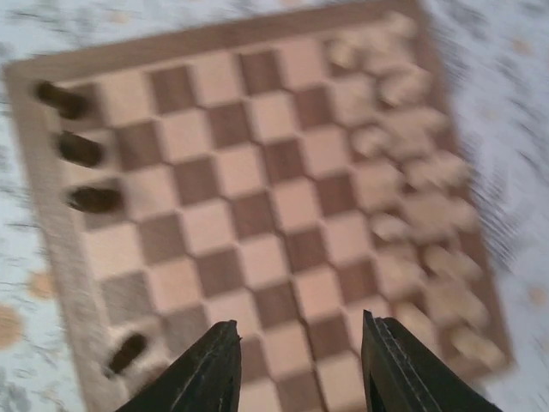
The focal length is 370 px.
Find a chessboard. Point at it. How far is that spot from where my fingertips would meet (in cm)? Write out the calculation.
Where the fingertips would meet: at (309, 340), depth ≈ 9.5 cm
Chessboard: at (266, 124), depth ≈ 24.7 cm
Forward = object depth - fingertip depth = 24.7 - 9.5 = 15.2 cm
Right of the fingertips ≈ -2.6 cm
Down from the fingertips ≈ -9.1 cm
Total distance = √(forward² + right² + down²) = √(15.2² + (-2.6)² + (-9.1)²) = 17.9 cm
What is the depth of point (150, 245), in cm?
23.4
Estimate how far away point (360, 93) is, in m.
0.257
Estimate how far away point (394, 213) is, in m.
0.258
